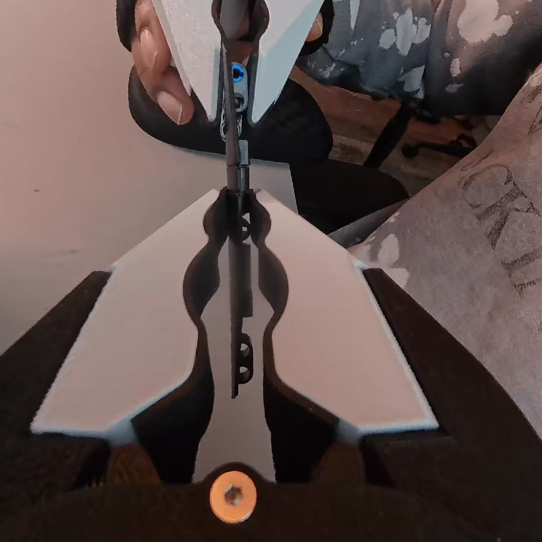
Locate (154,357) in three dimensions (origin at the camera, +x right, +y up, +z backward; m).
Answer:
(-0.022, -0.015, -0.075)

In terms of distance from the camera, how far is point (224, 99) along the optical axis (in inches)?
5.02

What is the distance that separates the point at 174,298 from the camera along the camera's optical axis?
0.088 meters

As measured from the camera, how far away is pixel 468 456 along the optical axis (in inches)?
2.56

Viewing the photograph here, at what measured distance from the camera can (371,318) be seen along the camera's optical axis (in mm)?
86

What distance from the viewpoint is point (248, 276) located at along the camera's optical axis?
0.137 meters

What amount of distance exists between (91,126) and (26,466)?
0.935 feet

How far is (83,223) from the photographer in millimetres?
238

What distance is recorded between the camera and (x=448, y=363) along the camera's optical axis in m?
0.078

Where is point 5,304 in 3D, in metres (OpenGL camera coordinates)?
(-0.131, -0.016, -0.196)

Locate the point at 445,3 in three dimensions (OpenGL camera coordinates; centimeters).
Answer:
(14.8, 23.0, -33.7)

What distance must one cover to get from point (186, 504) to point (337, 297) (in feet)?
0.166

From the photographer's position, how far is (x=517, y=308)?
19.9 cm

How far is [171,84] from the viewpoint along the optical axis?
0.559 ft
